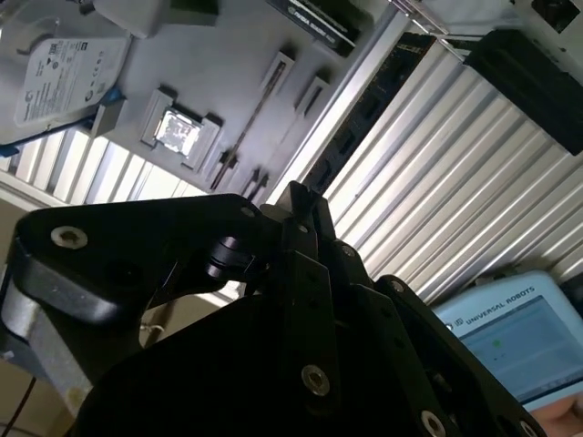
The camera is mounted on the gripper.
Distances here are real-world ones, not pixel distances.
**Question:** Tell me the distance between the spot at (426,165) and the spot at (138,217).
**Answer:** Around 32.4 cm

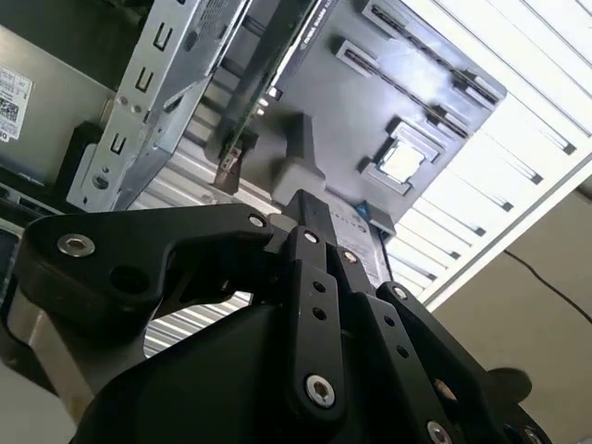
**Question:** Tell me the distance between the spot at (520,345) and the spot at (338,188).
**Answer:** Around 176.3 cm

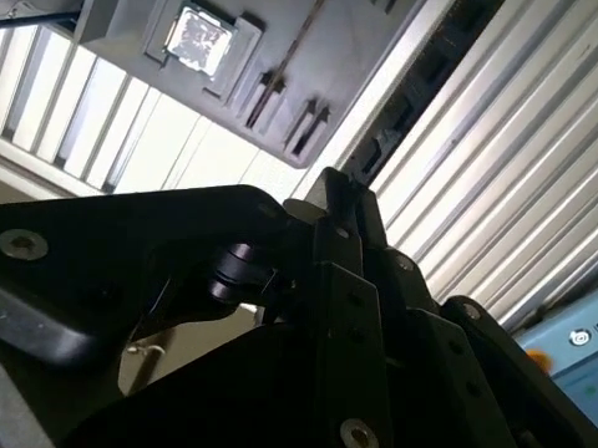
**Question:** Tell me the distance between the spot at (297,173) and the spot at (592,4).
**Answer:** Around 22.4 cm

